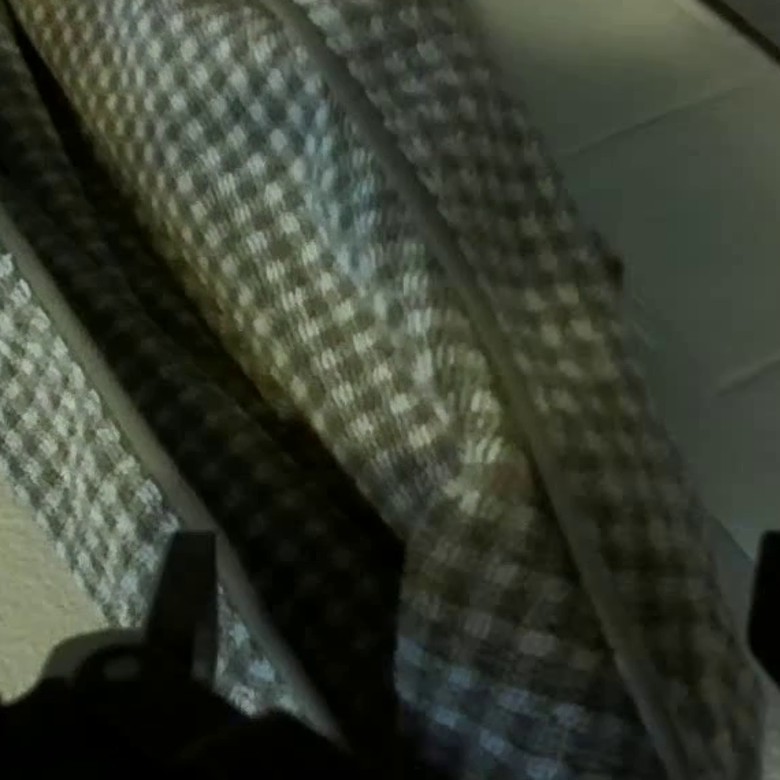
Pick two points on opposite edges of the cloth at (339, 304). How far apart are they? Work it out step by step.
True size ≈ 13.5 cm
Edges: (11, 483), (559, 186)
Size in pixels = sqrt((559 - 11)^2 + (483 - 186)^2) = 623 px
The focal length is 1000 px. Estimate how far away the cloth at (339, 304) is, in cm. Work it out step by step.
Distance from the camera = focal length * true size / size in pixels = 1000 * 13.5 / 623 = 21.7 cm
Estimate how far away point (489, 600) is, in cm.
16.6
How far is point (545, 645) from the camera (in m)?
0.16
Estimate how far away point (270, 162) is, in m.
0.22
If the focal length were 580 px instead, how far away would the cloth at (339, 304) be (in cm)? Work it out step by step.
Distance from the camera = focal length * true size / size in pixels = 580 * 13.5 / 623 = 12.6 cm
